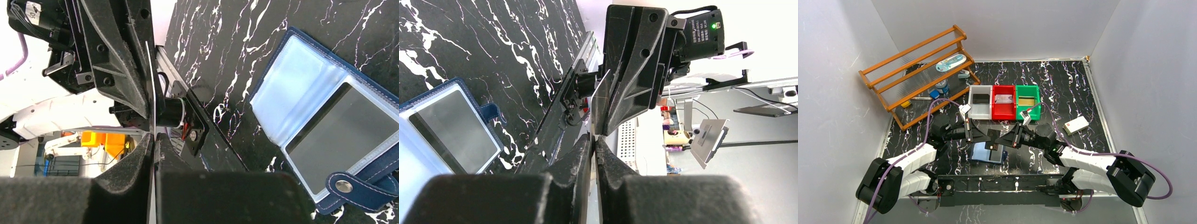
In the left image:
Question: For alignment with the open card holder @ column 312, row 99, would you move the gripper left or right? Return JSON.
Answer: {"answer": "right"}

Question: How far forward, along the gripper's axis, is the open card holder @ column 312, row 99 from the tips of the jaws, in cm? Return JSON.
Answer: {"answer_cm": 6.3}

